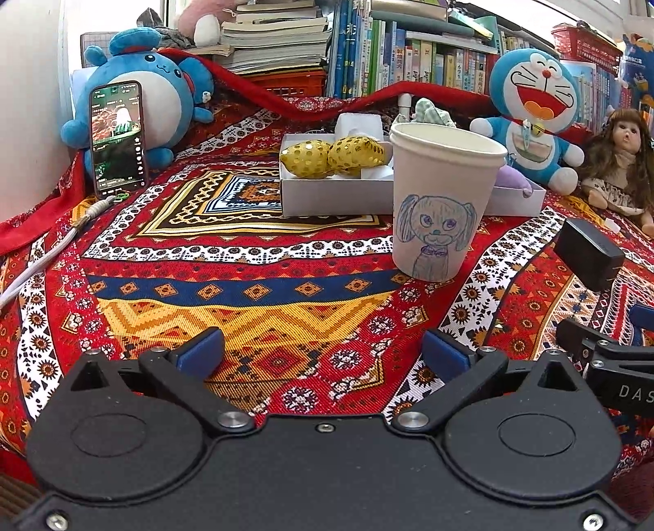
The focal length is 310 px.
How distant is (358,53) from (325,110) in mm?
137

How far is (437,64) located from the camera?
50.3 cm

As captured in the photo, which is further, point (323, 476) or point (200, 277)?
point (200, 277)

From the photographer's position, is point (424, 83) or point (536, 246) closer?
point (536, 246)

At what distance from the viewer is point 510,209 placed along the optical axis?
0.941 feet

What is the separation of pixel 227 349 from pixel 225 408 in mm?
91

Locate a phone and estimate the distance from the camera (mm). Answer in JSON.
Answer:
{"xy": [119, 137], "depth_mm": 316}

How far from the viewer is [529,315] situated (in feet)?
0.560

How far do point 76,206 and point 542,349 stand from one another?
48.1 cm

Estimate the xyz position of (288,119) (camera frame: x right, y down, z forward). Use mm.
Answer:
(-65, -250, 507)

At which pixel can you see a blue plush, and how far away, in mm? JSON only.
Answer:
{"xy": [164, 90], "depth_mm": 363}

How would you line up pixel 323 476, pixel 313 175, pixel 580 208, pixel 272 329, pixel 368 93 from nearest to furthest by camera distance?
pixel 323 476
pixel 272 329
pixel 313 175
pixel 580 208
pixel 368 93

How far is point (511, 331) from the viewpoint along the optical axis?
0.525 ft

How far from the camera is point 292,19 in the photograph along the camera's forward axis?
42.2 cm

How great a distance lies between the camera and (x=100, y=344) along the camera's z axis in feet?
0.459

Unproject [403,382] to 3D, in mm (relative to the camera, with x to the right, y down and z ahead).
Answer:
(38, 60, 136)

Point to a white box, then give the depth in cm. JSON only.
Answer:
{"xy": [335, 195], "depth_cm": 26.1}

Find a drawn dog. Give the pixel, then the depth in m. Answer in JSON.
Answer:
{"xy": [442, 204], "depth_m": 0.169}

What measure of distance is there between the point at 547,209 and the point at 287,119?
44.6 cm

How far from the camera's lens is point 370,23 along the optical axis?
43.9cm

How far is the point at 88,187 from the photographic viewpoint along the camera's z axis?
0.331m
